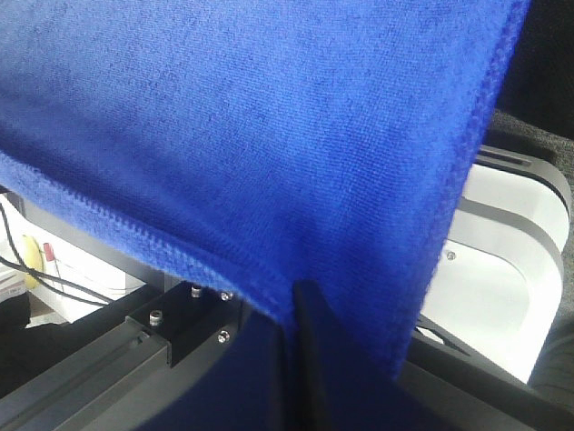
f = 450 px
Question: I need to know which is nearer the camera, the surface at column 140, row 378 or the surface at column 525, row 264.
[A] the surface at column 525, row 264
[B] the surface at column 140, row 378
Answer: [B]

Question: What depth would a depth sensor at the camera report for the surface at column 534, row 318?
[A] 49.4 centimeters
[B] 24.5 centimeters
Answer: [A]

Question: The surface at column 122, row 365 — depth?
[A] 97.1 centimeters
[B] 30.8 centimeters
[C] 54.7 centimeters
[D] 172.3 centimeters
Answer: [B]

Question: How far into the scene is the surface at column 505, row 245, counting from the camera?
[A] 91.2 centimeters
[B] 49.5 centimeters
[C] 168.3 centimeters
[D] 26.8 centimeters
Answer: [B]

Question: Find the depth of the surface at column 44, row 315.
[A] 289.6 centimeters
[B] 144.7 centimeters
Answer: [B]

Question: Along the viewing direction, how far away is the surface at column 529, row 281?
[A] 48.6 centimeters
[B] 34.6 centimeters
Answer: [A]

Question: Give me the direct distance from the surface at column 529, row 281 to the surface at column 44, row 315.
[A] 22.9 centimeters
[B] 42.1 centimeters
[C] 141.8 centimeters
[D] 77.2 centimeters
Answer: [C]

